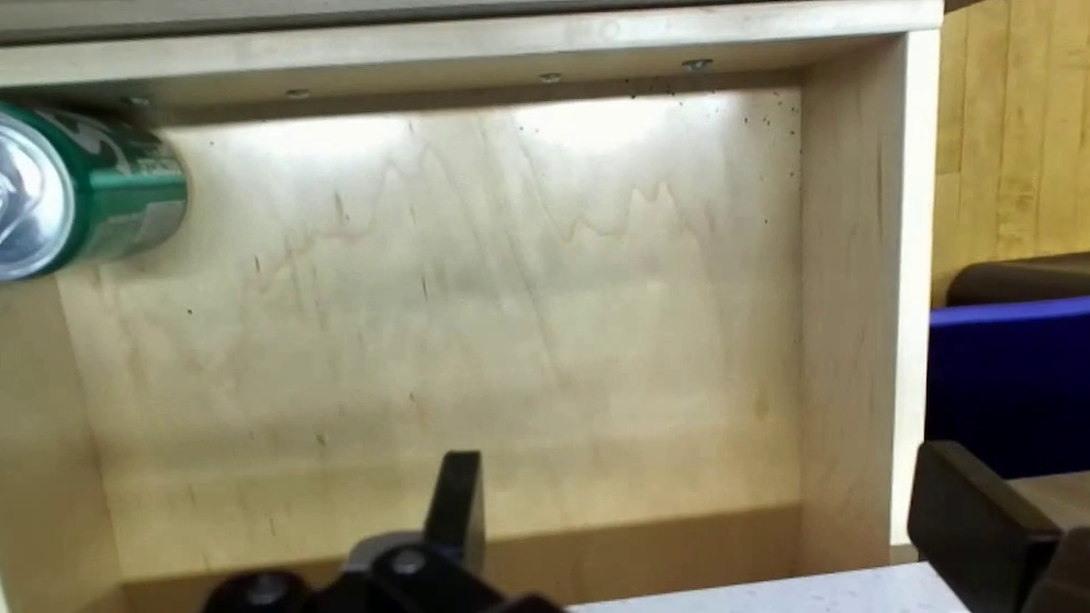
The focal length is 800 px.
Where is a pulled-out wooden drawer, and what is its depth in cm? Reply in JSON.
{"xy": [444, 275], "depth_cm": 37.3}
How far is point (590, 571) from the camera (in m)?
0.42
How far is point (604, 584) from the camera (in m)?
0.42
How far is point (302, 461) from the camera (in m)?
0.39
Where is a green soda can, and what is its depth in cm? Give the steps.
Position in the image: (36, 190)
Edges: (30, 105), (49, 272)
Span in the image = √((49 - 30)² + (272 - 105)²) = 168 px
True span ≈ 5.2 cm
Depth = focal length × true span / span in the image = 800 × 5.2 / 168 = 24.8 cm
